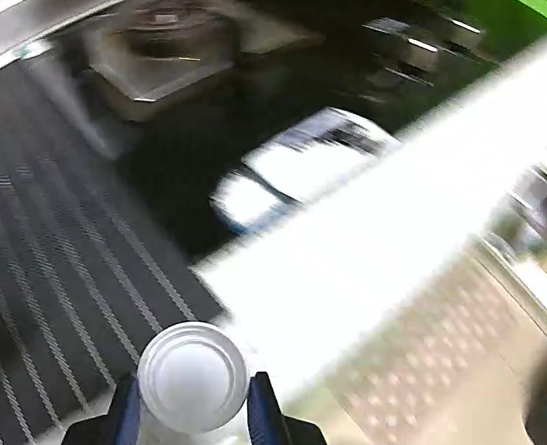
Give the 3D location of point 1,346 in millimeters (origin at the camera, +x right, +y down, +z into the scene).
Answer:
(-172, 76, 227)

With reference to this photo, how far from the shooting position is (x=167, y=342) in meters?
0.12

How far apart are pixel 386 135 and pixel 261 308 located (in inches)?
7.08

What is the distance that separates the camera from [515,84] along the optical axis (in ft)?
1.39

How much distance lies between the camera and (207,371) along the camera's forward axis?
11.8 centimetres

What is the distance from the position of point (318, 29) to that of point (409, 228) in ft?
0.87

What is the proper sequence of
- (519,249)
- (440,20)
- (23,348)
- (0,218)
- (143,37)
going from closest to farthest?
(23,348) < (0,218) < (143,37) < (440,20) < (519,249)

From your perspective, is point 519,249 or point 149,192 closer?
point 149,192

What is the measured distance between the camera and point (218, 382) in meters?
0.12

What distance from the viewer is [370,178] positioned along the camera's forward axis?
32.0 centimetres

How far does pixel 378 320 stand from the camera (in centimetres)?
25.4

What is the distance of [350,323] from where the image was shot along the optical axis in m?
0.25

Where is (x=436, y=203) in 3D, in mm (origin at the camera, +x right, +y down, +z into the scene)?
(123, -17, 310)

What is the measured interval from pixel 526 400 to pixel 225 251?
43.83 inches

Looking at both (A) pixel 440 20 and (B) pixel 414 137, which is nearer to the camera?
(B) pixel 414 137

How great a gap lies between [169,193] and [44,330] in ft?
0.42

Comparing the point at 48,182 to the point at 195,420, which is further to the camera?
the point at 48,182

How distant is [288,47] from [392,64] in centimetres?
10.5

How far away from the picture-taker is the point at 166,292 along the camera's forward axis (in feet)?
0.84

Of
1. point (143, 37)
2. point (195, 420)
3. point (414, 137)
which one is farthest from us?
point (143, 37)

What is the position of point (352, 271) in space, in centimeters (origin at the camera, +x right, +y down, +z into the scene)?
(5.1, 3.0, 27.2)

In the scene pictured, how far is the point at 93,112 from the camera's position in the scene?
0.36 meters

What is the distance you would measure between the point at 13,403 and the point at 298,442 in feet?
0.69
